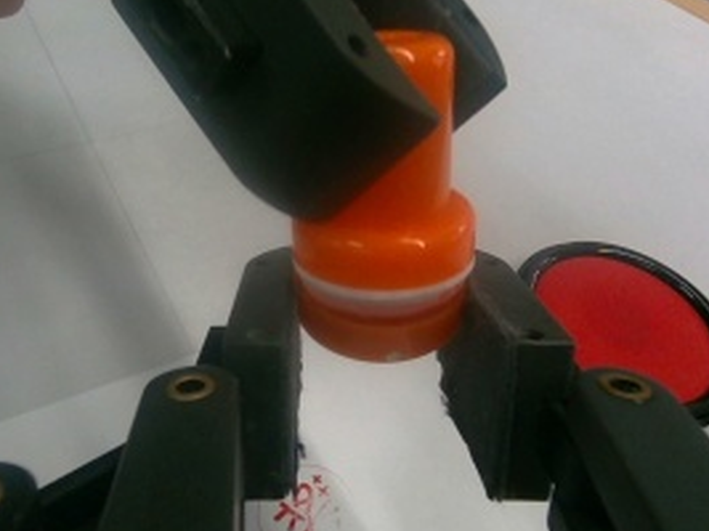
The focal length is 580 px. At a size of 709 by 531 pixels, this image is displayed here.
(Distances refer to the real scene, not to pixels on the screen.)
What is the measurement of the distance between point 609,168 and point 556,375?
212mm

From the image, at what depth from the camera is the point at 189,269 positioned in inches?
7.22

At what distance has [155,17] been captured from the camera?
6.0 cm

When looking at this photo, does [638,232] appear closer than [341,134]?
No

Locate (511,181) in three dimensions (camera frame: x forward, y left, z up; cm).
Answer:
(23.9, -6.3, 3.4)

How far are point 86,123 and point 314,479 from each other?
6.56 inches

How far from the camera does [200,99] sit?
63 millimetres

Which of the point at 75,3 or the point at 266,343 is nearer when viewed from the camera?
the point at 266,343

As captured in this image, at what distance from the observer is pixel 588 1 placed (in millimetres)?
379

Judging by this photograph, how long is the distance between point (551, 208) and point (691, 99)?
142 mm

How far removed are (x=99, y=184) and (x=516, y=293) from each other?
17.0cm

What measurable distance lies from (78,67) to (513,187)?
0.20m

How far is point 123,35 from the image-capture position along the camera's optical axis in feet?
0.89

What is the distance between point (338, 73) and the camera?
0.06 m

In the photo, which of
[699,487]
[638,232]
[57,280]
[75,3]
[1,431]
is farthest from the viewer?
[75,3]

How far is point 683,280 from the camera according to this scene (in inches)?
7.63

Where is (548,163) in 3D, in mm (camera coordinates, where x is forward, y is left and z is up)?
(252, -82, 44)

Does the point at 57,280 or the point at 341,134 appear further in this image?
the point at 57,280

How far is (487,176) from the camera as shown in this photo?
0.785 ft

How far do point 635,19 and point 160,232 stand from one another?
0.33 metres

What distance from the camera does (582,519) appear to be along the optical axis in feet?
0.22

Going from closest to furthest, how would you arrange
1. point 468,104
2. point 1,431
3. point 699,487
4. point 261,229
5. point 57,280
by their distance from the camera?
point 699,487
point 468,104
point 1,431
point 57,280
point 261,229

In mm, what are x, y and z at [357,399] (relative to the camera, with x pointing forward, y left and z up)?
(162, 0, -37)
